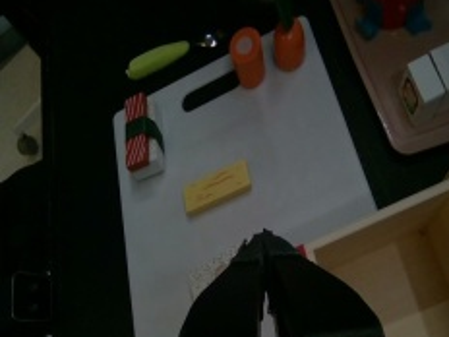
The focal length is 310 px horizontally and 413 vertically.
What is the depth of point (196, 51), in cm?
42.1
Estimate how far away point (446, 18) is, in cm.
34.5
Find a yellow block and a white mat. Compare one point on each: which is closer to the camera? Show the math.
Yellow block: at (219, 188), depth ≈ 33.5 cm
White mat: at (213, 138), depth ≈ 37.0 cm
Comparison: 33.5 < 37.0
Closer: yellow block
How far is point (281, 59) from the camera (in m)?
0.36
